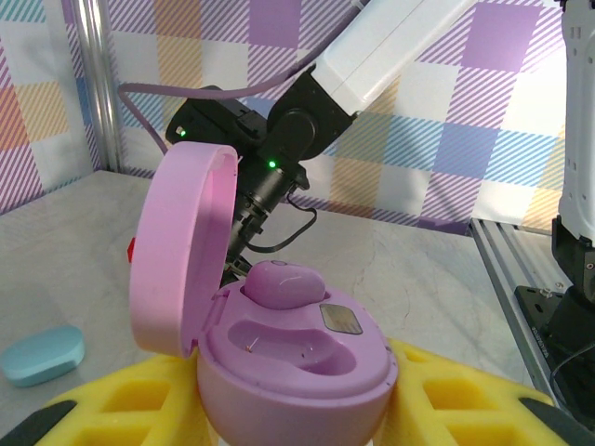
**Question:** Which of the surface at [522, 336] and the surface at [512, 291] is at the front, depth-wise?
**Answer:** the surface at [522, 336]

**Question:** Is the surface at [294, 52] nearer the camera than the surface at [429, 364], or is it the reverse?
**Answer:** the surface at [429, 364]

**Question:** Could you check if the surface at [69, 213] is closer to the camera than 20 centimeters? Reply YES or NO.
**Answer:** NO

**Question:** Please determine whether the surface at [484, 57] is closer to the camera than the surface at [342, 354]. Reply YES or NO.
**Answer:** NO

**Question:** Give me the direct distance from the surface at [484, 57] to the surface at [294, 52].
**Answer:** 30.3 centimeters

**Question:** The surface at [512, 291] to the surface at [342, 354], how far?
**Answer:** 49.8 centimeters

